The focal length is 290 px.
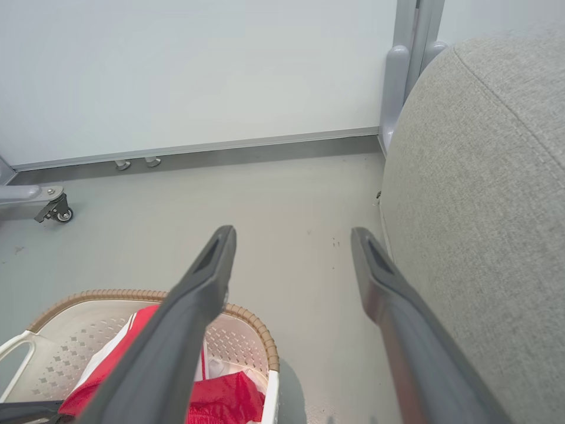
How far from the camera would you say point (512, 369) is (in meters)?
0.130

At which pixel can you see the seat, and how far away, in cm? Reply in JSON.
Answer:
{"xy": [524, 206], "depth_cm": 14.6}

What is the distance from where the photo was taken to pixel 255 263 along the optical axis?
50.9cm

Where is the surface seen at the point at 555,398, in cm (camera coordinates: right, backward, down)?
(11.0, -11.0, 7.5)

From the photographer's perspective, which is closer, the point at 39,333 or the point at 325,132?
the point at 39,333

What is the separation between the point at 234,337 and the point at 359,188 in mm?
402

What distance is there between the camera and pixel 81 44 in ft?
1.664

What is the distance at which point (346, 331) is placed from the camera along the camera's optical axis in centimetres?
40.7

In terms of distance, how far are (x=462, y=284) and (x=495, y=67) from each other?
0.161 metres

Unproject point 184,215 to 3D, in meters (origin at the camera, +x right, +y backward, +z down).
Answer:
(-0.209, -0.620, 0.007)

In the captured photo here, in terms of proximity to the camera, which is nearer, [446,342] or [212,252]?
[446,342]

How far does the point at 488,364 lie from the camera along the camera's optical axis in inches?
5.69

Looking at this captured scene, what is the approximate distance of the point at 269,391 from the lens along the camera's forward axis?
0.230 metres

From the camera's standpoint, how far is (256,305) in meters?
0.455

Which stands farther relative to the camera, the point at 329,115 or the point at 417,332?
the point at 329,115

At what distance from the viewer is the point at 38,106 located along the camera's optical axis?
1.957 feet

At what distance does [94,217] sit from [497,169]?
2.440 ft

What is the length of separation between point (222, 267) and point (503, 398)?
0.486 feet
